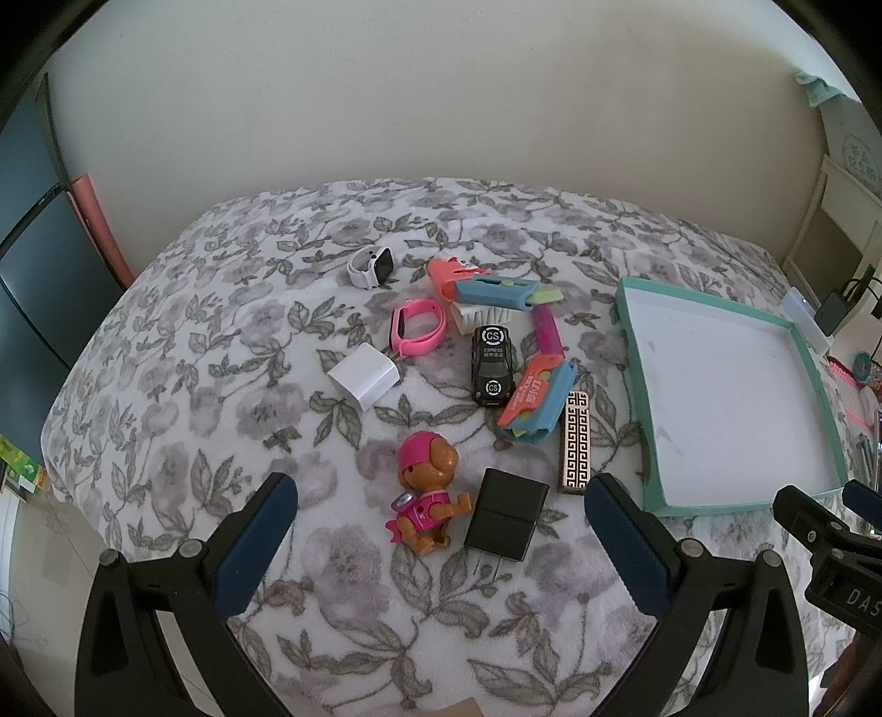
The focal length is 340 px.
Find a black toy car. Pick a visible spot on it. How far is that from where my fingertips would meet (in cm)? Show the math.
Where the fingertips would meet: pixel (439, 467), depth ≈ 13.1 cm
Black toy car: pixel (491, 365), depth ≈ 25.7 cm
Ahead = object depth - fingertip depth = 25.7 - 13.1 = 12.6 cm
Right of the fingertips ≈ 4.0 cm
Down from the fingertips ≈ -4.5 cm
Total distance = √(ahead² + right² + down²) = √(12.6² + 4.0² + (-4.5)²) = 14.0 cm
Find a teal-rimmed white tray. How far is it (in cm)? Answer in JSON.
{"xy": [633, 353], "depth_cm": 25.6}
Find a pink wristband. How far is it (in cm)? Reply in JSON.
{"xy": [418, 326], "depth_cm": 31.7}
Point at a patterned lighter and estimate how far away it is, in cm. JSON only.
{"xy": [575, 443], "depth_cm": 22.3}
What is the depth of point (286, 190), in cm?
58.5
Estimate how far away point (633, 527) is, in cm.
7.5
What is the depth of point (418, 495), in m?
0.22
